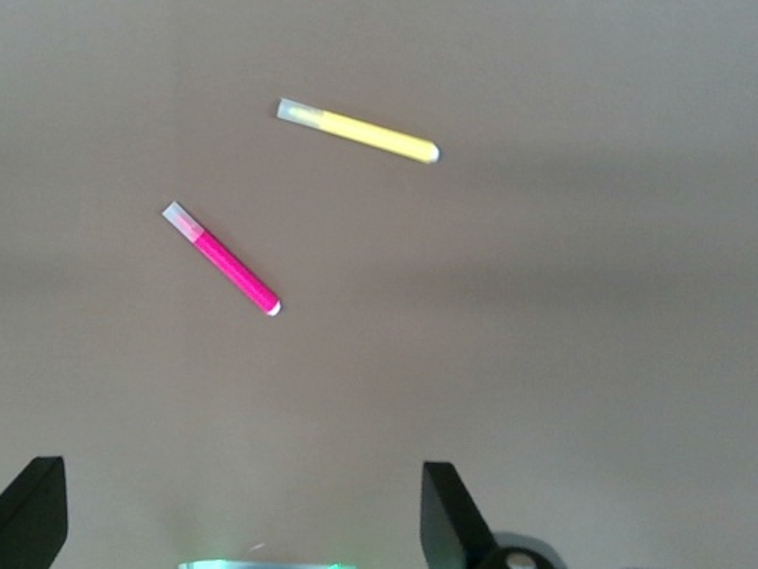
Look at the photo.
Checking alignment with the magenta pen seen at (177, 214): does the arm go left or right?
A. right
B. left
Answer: B
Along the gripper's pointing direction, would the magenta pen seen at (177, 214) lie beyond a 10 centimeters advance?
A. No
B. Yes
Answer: B
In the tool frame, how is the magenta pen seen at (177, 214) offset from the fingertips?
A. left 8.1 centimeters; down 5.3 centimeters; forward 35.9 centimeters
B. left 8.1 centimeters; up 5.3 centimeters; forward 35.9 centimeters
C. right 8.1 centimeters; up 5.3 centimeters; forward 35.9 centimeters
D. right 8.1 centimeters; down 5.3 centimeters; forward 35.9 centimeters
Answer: B
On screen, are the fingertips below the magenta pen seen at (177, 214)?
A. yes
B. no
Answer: A
